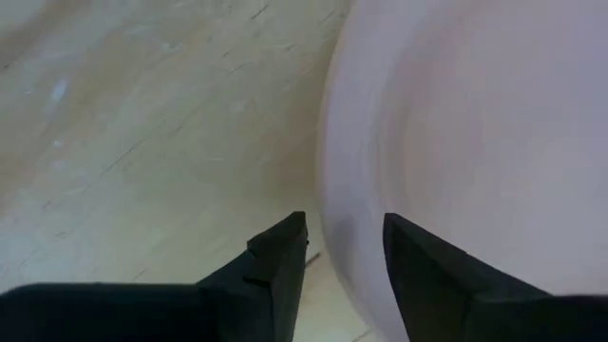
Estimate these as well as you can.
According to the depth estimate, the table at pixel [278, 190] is 0.118 metres from the camera.
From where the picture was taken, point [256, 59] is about 0.106 metres away.
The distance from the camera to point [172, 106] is 0.108 metres.
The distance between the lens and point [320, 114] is 0.112 metres.
